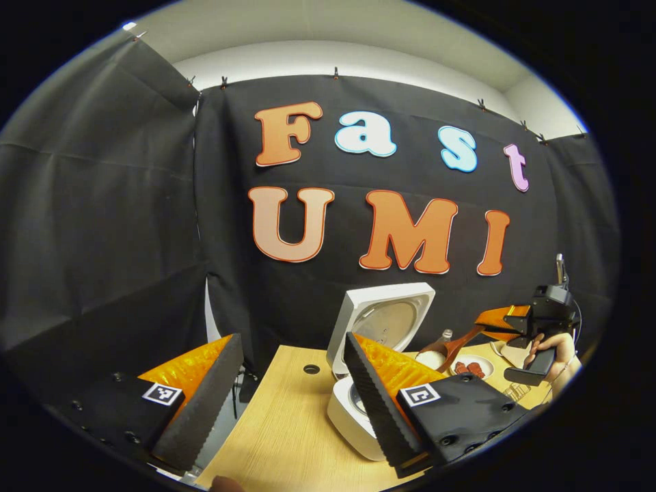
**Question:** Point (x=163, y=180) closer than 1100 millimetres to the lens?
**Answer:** yep

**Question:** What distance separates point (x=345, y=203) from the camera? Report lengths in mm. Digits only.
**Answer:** 724

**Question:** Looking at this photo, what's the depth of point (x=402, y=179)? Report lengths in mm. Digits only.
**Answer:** 697

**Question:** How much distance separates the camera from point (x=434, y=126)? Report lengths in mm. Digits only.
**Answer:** 653

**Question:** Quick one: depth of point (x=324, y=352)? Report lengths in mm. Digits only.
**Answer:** 767

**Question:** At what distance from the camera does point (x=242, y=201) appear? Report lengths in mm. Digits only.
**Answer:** 774

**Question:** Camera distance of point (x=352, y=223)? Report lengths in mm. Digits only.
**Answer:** 732

